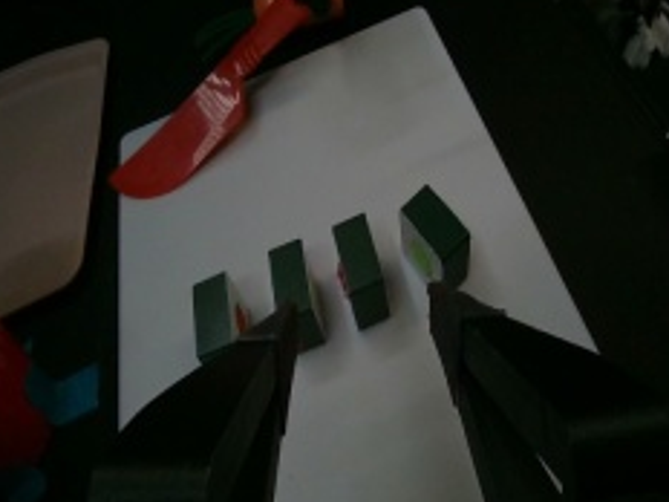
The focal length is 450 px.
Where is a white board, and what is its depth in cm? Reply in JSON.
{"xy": [379, 500], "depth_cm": 23.5}
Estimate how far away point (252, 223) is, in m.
0.32
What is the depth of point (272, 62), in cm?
38.8
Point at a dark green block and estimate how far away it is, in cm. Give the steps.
Position in the image: (361, 275)
Opposite edges: (340, 276), (379, 266)
Size in pixels = √((379 - 340)² + (276 - 266)²) = 40 px
Actual size ≈ 2.2 cm
Distance from the camera = focal length · actual size / size in pixels = 450 · 2.2 / 40 = 24.8 cm
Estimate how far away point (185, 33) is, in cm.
42.3
